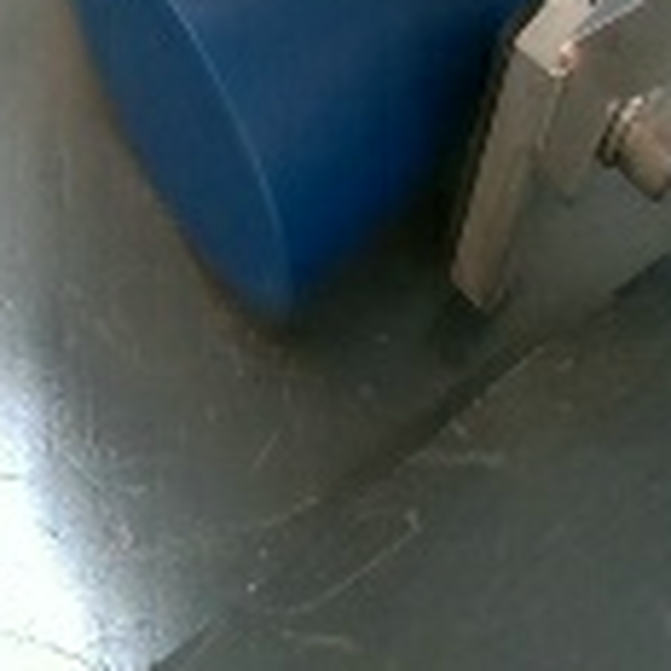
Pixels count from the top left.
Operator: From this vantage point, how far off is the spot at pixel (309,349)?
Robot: It's 133 mm away.
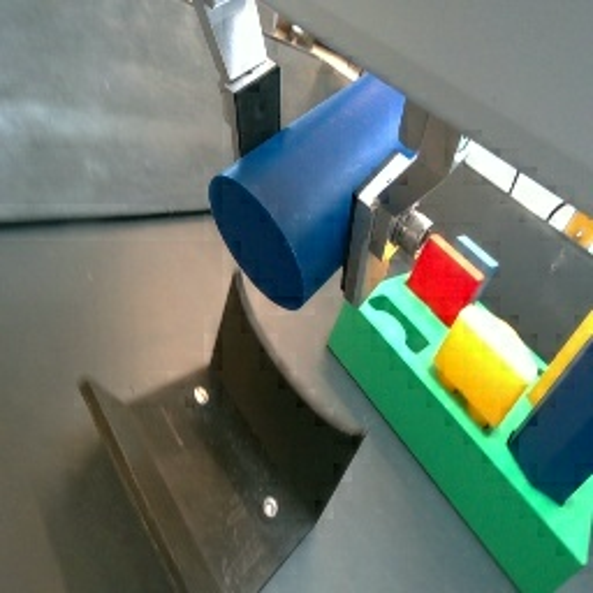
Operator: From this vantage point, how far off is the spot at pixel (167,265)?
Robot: It's 354 mm away.
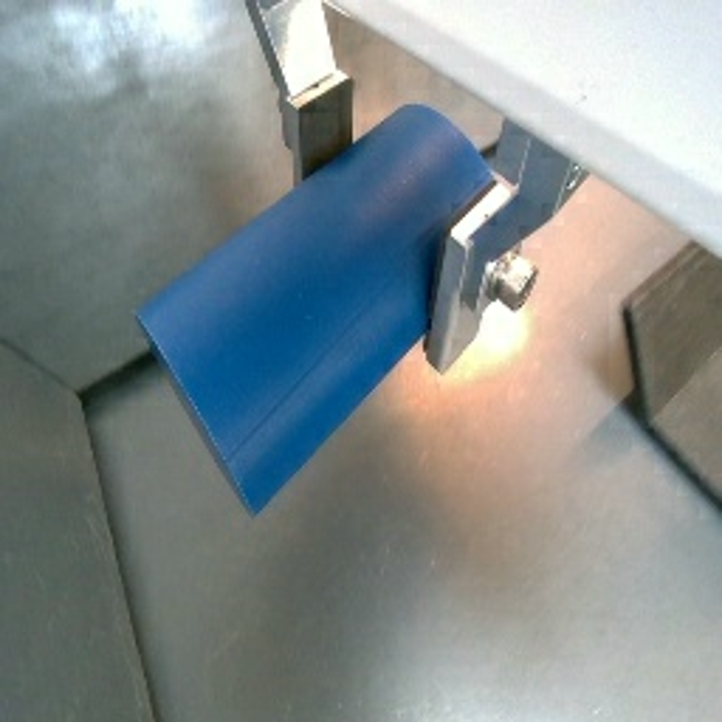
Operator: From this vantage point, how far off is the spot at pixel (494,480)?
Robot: It's 182 mm away.
